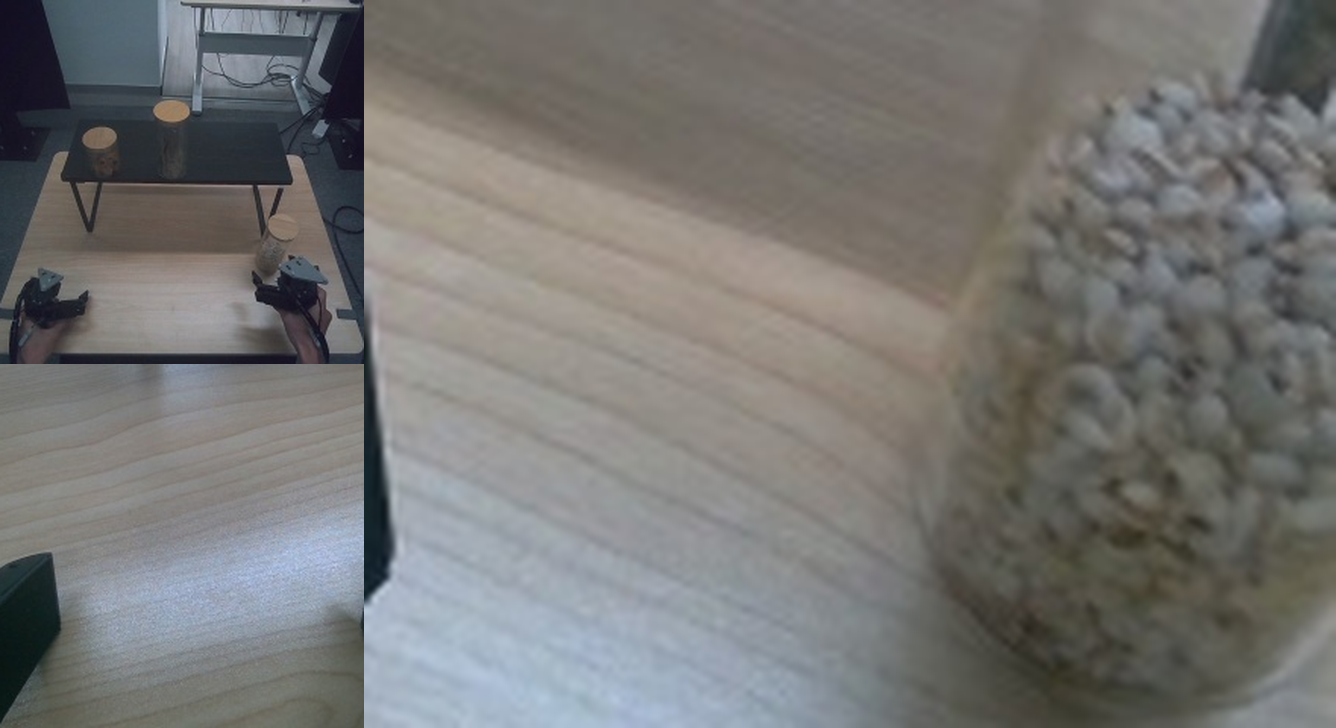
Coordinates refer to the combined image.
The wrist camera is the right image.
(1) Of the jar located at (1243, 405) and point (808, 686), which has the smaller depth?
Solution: the jar located at (1243, 405)
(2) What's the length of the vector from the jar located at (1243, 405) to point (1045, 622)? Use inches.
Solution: approximately 1.9 in
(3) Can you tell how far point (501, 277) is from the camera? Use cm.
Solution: approximately 21.5 cm
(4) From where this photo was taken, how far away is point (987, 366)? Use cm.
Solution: approximately 16.2 cm
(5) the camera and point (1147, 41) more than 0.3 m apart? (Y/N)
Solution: N
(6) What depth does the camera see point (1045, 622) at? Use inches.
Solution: approximately 7.0 in
